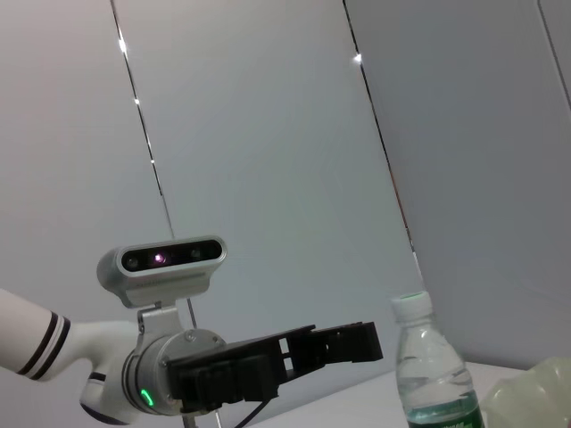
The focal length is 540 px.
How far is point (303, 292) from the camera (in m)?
0.900
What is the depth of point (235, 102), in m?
0.908
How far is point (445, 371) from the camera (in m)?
0.427
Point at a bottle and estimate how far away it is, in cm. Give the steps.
Position in the image: (433, 369)
Opposite edges: (395, 372), (460, 357)
Apparent span = sqrt((460 - 395)^2 + (372 - 357)^2) = 67 px
Real span ≈ 5.4 cm
Distance = focal length * real span / apparent span = 540 * 5.4 / 67 = 43.5 cm
